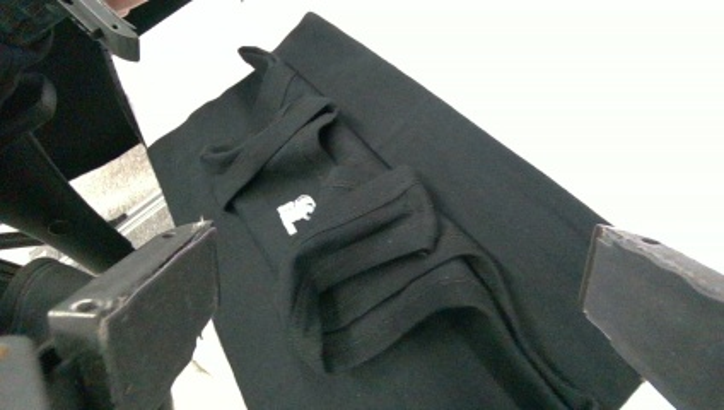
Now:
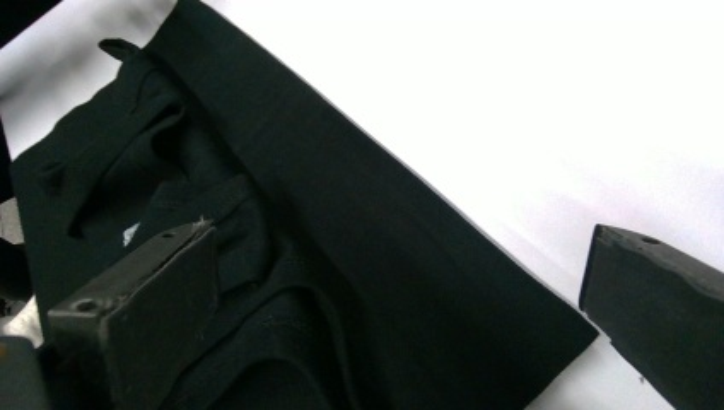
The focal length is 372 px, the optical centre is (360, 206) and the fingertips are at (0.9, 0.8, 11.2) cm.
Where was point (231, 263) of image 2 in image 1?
[401, 235]
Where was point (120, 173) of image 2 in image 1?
[283, 158]
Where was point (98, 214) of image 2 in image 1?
[248, 193]
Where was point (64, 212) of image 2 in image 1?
[225, 189]
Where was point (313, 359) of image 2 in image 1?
[494, 308]
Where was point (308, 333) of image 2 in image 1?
[483, 290]
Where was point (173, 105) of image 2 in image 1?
[330, 105]
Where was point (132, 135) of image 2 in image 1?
[297, 128]
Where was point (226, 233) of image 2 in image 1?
[396, 211]
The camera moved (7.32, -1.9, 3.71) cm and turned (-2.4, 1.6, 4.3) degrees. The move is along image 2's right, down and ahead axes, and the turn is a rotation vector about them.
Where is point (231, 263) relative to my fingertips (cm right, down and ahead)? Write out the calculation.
Same point in image 1: (401, 235)
Lens distortion: small
With the camera's turn undone = (401, 235) rotated by (2.4, -1.6, -4.3) degrees = (392, 217)
Shift in x = 392 - 231 = 161 px
Pixels from centre = 392 - 360 = 32 px
Depth = (focal length · move right - pixels from centre · move ahead) / shift = (372 · 7.32 - 32 · 3.71) / 161 = (2723.04 - 118.72) / 161 = 2604.32 / 161 = 16.2 cm
Right of the camera = (x - centre x) · depth / focal length = (231 - 360) · 16.2 / 372 = -5.6 cm
Down from the camera = (y - centre y) · depth / focal length = (263 - 206) · 16.2 / 372 = 2.5 cm
From the fingertips = (right, down, depth) - fingertips = (-5.6, 2.5, 16.2) - (0.9, 0.8, 11.2) = (-6.5, 1.7, 5.0) cm
Would the fingertips close on that exact spot? no
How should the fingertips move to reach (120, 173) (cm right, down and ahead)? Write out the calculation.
Same point in image 1: (283, 158)
Lens distortion: small
With the camera's turn undone = (283, 158) rotated by (2.4, -1.6, -4.3) degrees = (268, 148)
Shift in x = 268 - 120 = 148 px
Pixels from centre = 268 - 360 = -92 px
Depth = (focal length · move right - pixels from centre · move ahead) / shift = (372 · 7.32 - (-92) · 3.71) / 148 = (2723.04 - (-341.32)) / 148 = 3064.36 / 148 = 20.7 cm
Right of the camera ≈ -13.5 cm
Down from the camera ≈ -1.9 cm
From the fingertips = (right, down, depth) - fingertips = (-13.5, -1.9, 20.7) - (0.9, 0.8, 11.2) = (-14.4, -2.7, 9.5) cm
Would the fingertips close on that exact spot? no
